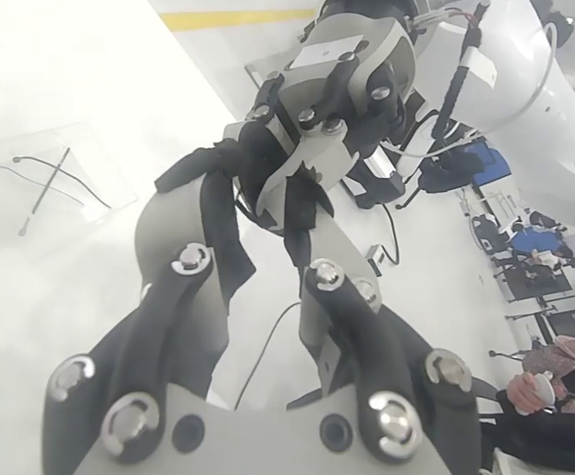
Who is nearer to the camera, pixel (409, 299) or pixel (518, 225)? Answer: pixel (409, 299)
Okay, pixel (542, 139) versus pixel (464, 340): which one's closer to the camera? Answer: pixel (542, 139)
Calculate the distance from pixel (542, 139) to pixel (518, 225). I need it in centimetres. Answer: 525.7
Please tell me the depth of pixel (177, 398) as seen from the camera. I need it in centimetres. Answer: 7.0
